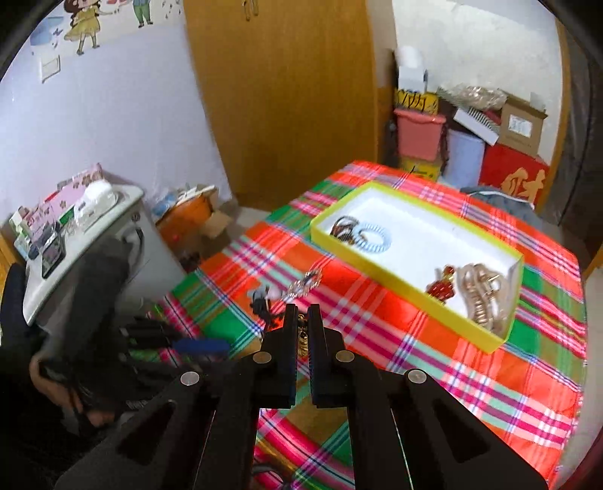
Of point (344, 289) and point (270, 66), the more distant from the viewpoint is point (270, 66).
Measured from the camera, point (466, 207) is 336 millimetres away.
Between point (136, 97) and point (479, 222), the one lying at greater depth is point (136, 97).
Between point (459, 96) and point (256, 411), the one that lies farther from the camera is point (459, 96).
